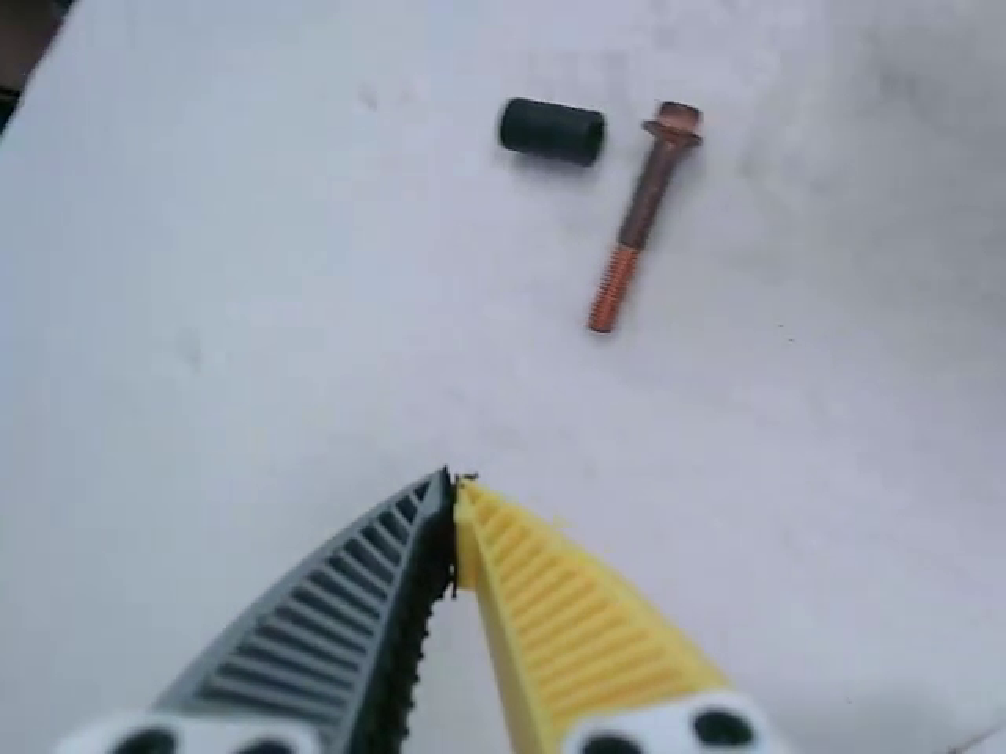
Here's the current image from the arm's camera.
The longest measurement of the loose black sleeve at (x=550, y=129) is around 37 mm.
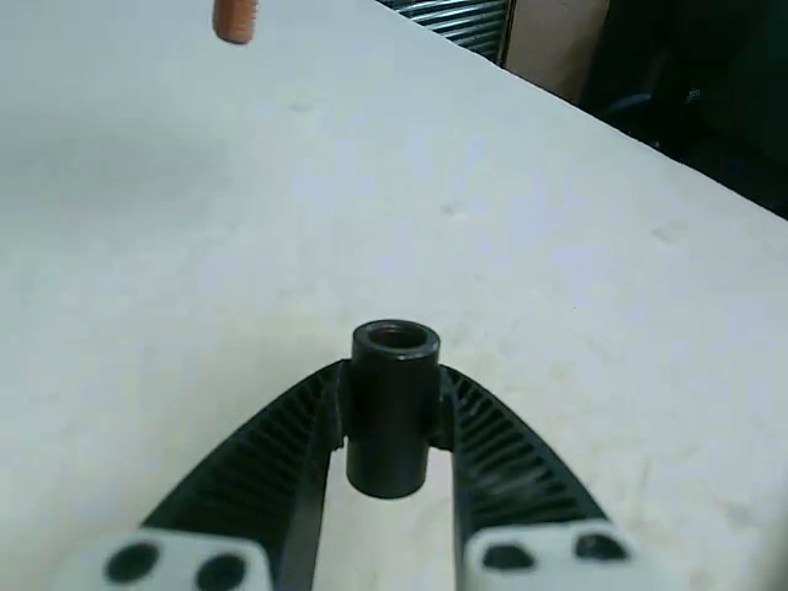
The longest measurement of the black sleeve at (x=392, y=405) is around 43 mm.
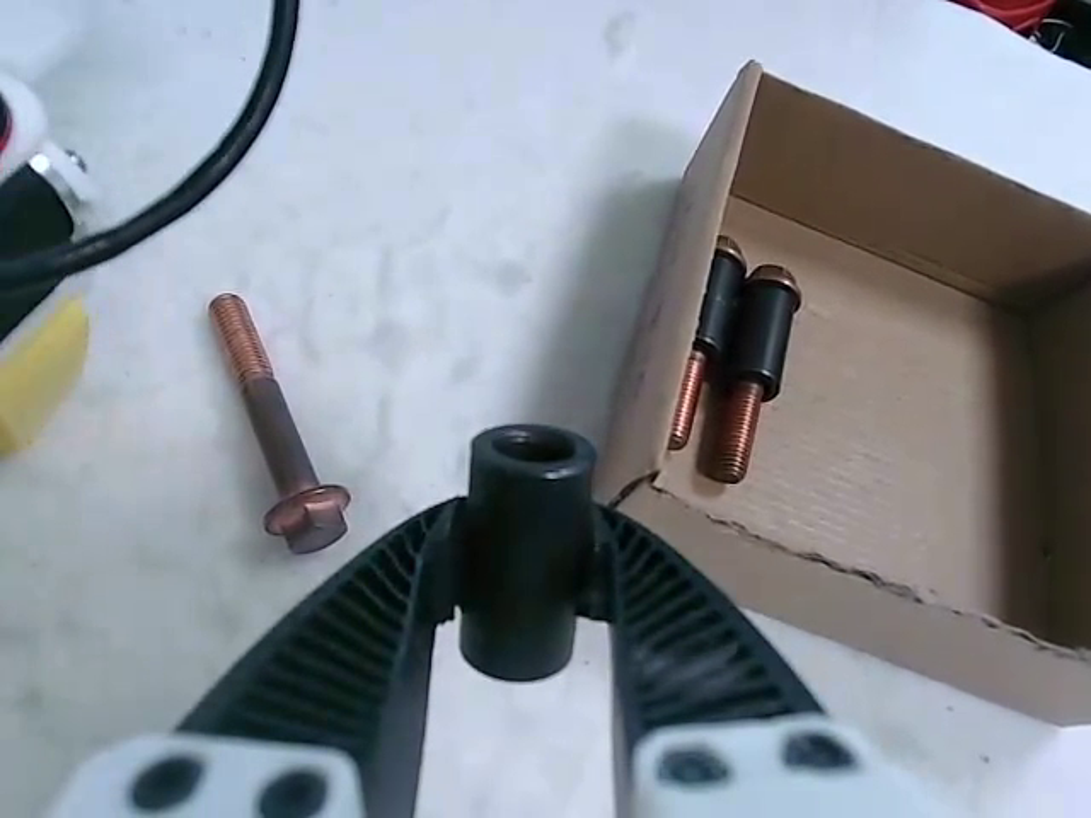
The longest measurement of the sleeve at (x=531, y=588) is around 41 mm.
